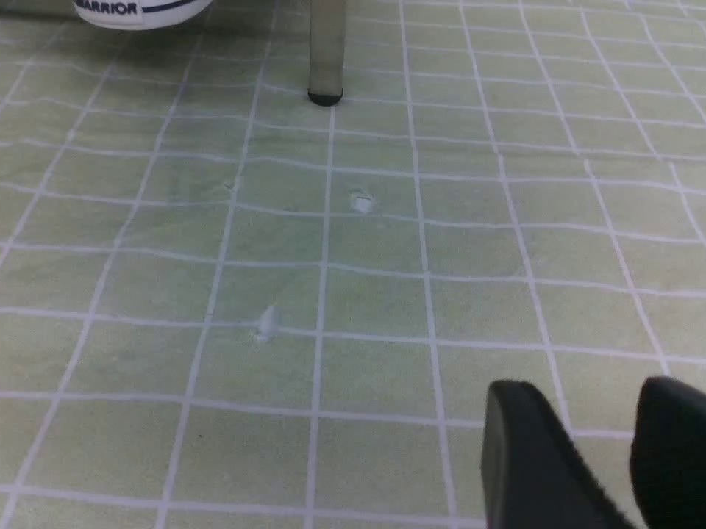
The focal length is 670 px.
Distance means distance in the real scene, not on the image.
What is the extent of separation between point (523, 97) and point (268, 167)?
0.18 metres

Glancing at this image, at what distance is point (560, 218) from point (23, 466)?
26.9cm

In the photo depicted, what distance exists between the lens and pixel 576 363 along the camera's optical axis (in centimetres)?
28.0

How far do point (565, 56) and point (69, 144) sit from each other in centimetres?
34.3

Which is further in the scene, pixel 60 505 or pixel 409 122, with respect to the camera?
pixel 409 122

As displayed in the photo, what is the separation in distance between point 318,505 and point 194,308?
101mm

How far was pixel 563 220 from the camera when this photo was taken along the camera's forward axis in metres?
0.35

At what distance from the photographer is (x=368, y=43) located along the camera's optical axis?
0.48 m

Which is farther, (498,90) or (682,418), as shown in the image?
(498,90)

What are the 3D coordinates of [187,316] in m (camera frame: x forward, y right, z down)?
(0.275, -0.069, 0.022)

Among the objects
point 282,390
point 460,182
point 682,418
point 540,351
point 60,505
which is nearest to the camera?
point 682,418

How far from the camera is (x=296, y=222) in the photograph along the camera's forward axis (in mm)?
327

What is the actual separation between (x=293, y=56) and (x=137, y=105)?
116 mm

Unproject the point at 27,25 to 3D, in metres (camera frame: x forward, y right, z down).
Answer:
(0.450, -0.225, -0.166)

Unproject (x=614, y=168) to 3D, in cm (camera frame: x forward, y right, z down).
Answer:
(38.8, 14.6, -5.4)

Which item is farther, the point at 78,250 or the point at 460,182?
the point at 460,182

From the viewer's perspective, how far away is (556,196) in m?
0.36

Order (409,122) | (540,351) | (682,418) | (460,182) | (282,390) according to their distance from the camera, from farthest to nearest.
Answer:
(409,122), (460,182), (540,351), (282,390), (682,418)

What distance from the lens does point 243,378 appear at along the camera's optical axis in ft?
0.84

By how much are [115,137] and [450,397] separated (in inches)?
9.16

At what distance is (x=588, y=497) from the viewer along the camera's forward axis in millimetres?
69

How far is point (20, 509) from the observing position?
0.685 feet

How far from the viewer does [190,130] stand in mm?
376
